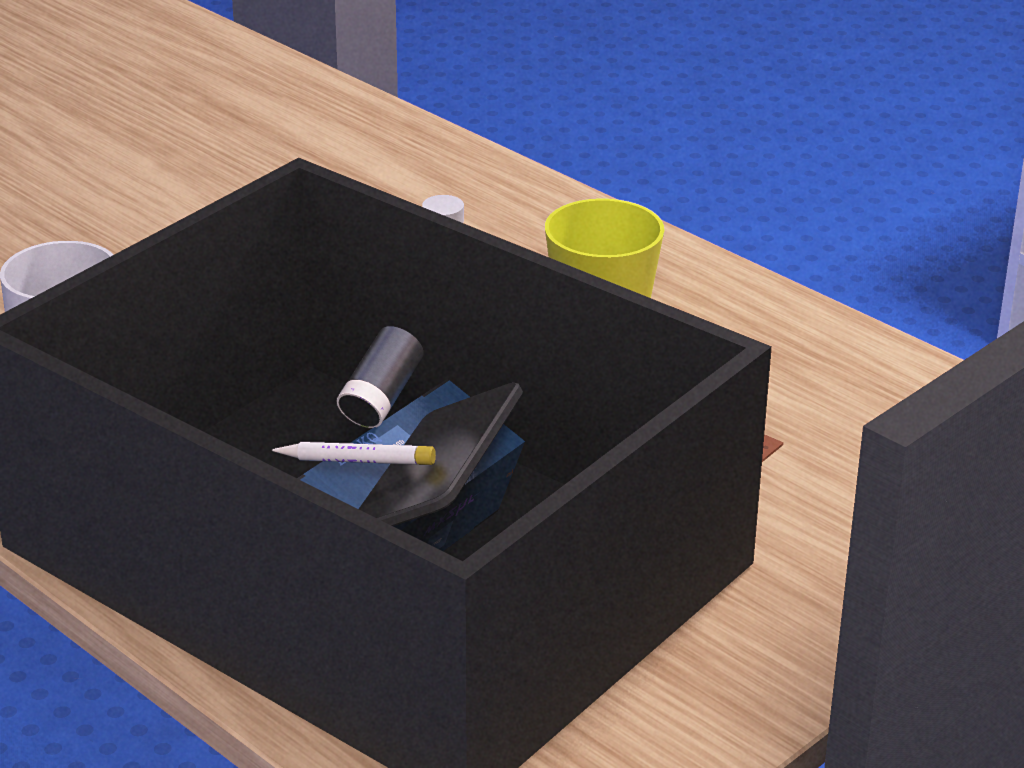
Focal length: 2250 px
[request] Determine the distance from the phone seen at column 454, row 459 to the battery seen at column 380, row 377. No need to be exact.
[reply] About 11cm
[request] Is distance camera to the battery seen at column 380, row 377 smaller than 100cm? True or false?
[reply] False
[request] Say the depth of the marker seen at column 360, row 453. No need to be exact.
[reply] About 138cm
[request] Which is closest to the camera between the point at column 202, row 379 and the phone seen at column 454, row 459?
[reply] The phone seen at column 454, row 459
